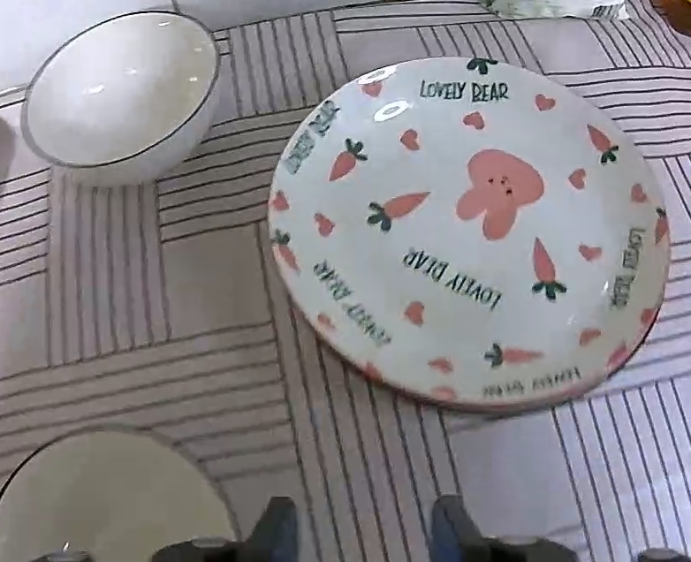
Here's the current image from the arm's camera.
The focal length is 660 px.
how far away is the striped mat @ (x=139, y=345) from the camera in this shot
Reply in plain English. Its depth is about 13.1 in.
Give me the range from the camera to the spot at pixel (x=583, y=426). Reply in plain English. Maybe 12.0 in.
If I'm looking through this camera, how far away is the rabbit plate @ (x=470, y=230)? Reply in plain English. I'd estimate 13.0 in.
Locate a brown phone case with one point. There isn't a brown phone case in this view.
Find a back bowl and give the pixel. (x=125, y=84)
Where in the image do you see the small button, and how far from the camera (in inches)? I'd need a view that shows the small button, and this one doesn't.
